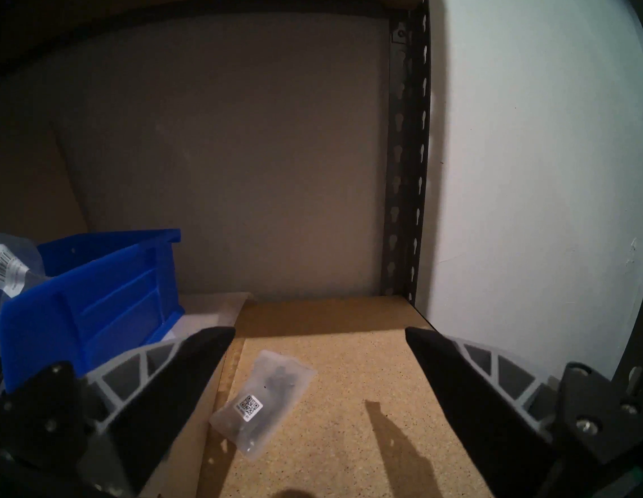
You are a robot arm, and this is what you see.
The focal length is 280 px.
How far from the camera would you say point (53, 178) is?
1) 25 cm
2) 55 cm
1
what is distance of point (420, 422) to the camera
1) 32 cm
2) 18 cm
2
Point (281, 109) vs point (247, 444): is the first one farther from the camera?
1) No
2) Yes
2
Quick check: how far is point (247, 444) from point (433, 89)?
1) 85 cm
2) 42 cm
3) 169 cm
2
